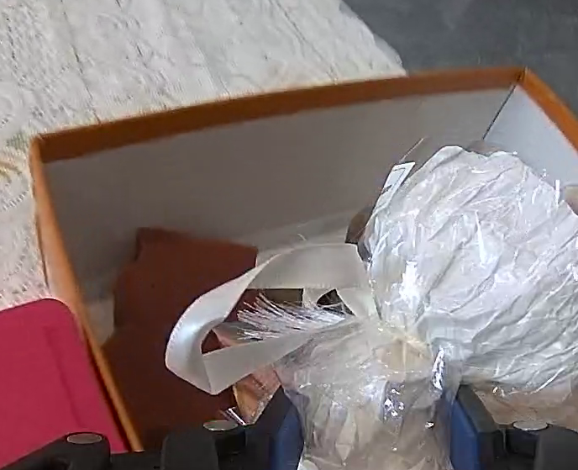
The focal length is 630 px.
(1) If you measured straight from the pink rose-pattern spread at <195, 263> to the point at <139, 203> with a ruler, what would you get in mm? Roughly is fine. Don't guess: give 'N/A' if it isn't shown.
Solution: N/A
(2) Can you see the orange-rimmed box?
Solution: Yes.
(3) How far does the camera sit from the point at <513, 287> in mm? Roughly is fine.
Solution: 131mm from the camera.
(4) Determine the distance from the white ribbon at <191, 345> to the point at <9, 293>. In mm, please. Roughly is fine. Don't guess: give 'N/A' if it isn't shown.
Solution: roughly 196mm
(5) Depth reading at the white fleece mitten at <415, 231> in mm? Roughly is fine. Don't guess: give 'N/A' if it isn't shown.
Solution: N/A
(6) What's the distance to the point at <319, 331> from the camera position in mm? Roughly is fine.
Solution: 143mm or so.
